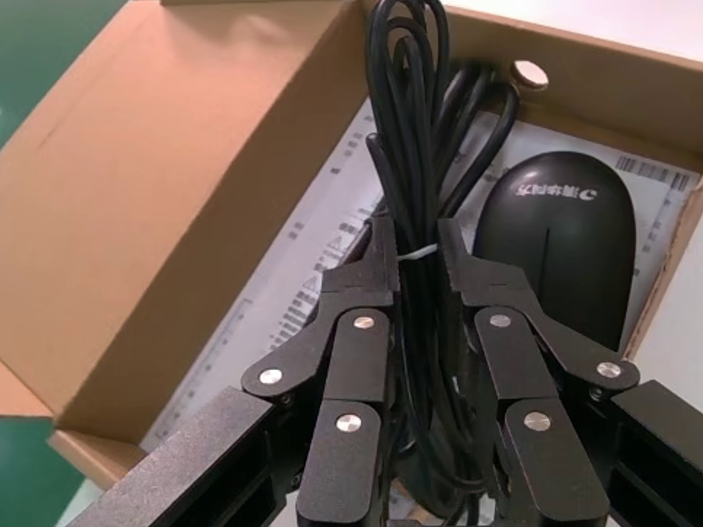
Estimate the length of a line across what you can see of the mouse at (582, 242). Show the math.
True span ≈ 6.2 cm
Endpoints: (489, 194), (634, 269)
Span in pixels = sqrt((634 - 489)^2 + (269 - 194)^2) = 163 px
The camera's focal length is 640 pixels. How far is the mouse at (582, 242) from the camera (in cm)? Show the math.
Distance from the camera = focal length * true span / span in pixels = 640 * 6.2 / 163 = 24.3 cm
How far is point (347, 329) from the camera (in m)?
0.12
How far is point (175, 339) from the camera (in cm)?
28.1
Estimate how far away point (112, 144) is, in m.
0.31
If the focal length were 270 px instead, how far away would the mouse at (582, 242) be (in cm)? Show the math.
Distance from the camera = focal length * true span / span in pixels = 270 * 6.2 / 163 = 10.3 cm
